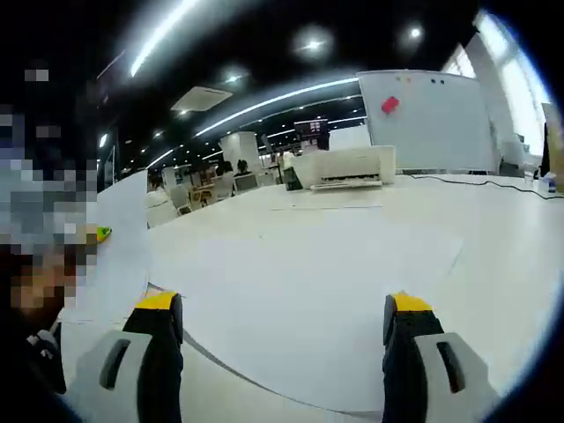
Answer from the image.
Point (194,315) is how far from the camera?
I'd estimate 5.8 in.
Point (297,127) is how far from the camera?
I'd estimate 113.8 in.
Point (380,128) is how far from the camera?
I'd estimate 32.5 in.
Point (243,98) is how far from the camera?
I'd estimate 135.9 in.
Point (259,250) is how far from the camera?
I'd estimate 11.0 in.
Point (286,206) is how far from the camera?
I'd estimate 21.2 in.
